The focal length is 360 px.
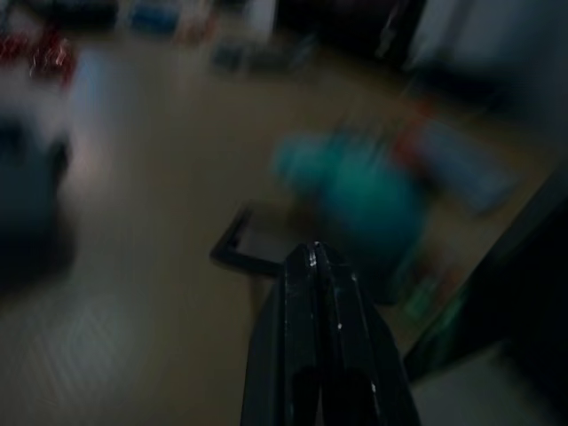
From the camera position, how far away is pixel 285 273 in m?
0.089

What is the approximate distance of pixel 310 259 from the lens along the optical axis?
9.9cm

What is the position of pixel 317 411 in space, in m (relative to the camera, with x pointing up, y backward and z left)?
(-0.036, -0.064, -0.006)

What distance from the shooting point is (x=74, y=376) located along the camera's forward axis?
14.5cm

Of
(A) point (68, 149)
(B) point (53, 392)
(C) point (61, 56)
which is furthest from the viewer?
(C) point (61, 56)

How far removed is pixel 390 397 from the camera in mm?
61

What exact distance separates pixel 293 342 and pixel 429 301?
0.544 ft

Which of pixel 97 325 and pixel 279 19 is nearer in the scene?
pixel 97 325

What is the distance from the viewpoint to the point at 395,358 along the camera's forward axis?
70 millimetres

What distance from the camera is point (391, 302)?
0.200m

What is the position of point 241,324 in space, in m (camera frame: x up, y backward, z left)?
(-0.055, -0.178, 0.022)

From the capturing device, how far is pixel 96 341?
0.518 feet

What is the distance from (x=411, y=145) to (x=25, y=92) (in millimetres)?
367

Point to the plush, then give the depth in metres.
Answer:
[373,200], 0.192 metres

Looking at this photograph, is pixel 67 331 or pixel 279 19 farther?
pixel 279 19

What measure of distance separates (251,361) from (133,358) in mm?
108

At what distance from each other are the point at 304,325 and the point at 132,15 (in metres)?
0.649

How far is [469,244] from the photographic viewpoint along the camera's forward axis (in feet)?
0.856
